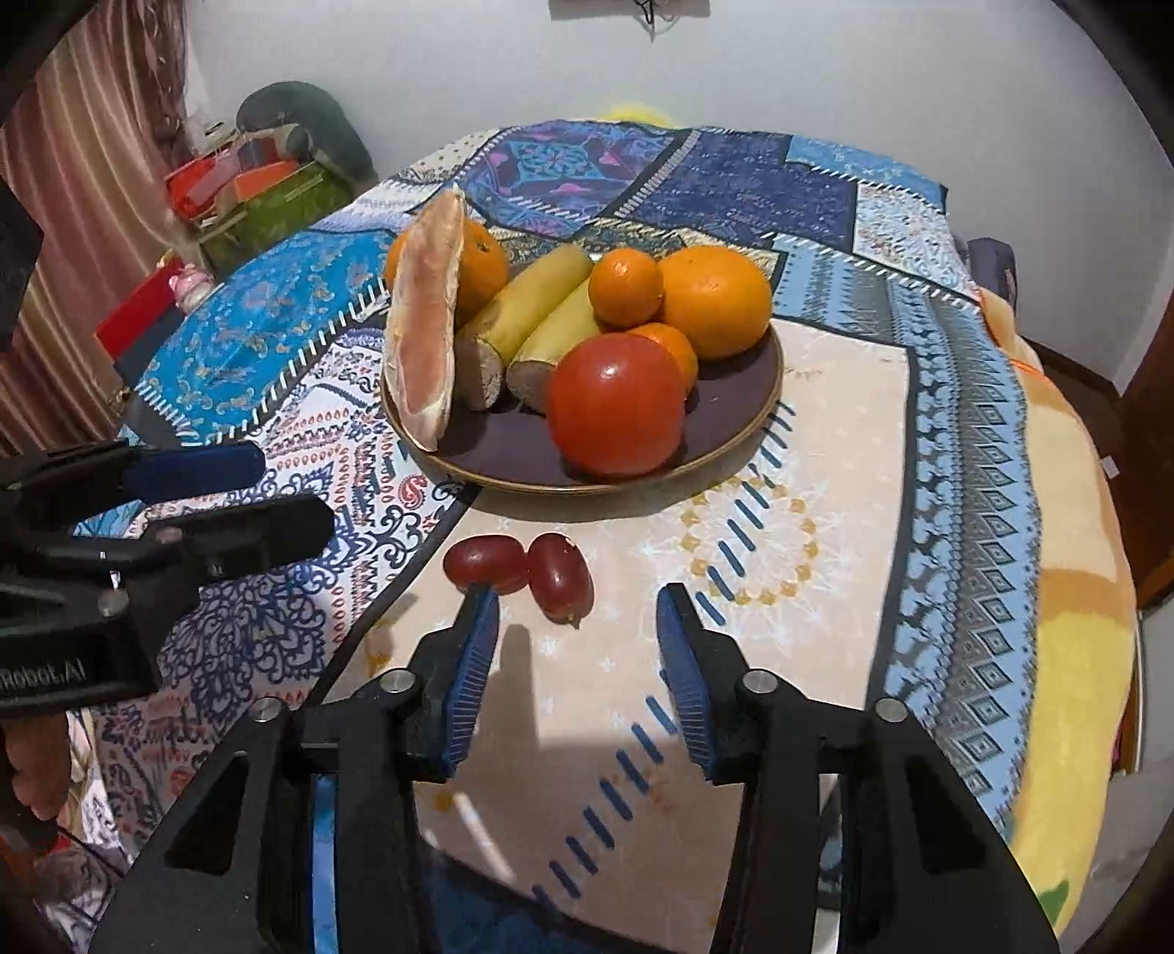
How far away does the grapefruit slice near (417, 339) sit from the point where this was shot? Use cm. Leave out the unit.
16.5
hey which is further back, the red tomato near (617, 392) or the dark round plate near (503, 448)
dark round plate
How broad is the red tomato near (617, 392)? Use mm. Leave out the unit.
43
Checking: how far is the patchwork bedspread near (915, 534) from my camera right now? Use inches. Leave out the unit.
5.7
